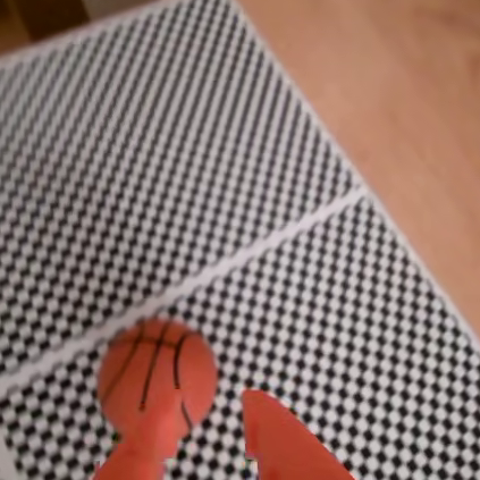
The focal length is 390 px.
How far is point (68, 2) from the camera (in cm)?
45.6
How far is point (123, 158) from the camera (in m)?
0.253
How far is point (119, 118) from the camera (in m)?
0.260
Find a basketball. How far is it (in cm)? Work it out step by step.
Position in the image: (160, 358)
Edge pixels: (99, 375), (216, 380)
Apparent size = √((216 − 99)² + (380 − 375)²) = 117 px
Actual size ≈ 5.5 cm
Depth = focal length × actual size / apparent size = 390 × 5.5 / 117 = 18.3 cm
